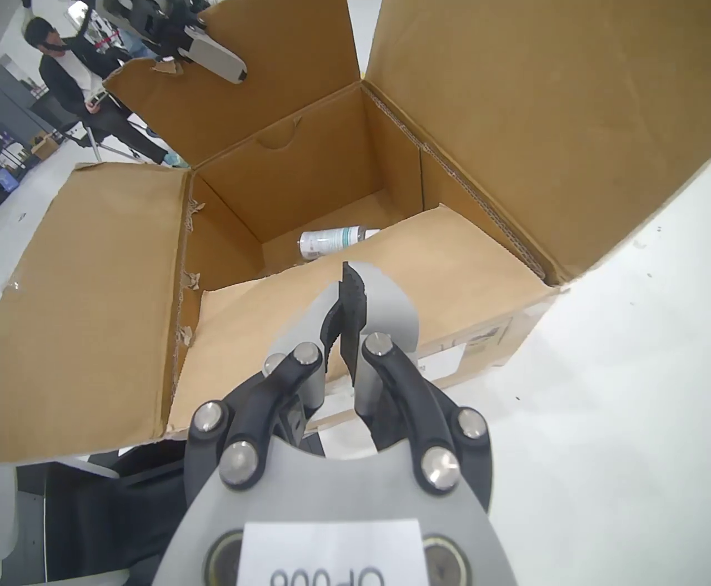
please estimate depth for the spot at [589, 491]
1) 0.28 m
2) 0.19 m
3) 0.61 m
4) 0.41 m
2) 0.19 m
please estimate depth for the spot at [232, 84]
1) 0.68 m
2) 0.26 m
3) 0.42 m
2) 0.26 m
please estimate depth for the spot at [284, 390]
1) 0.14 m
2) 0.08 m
2) 0.08 m
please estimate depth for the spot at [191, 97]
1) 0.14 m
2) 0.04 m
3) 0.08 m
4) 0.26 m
4) 0.26 m
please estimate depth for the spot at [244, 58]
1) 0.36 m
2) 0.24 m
2) 0.24 m
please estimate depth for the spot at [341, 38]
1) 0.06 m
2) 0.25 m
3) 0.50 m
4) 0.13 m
2) 0.25 m
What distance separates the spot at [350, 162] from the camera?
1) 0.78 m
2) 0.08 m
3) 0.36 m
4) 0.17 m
3) 0.36 m
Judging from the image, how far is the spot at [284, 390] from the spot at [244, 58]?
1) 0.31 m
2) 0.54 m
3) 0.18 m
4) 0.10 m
1) 0.31 m
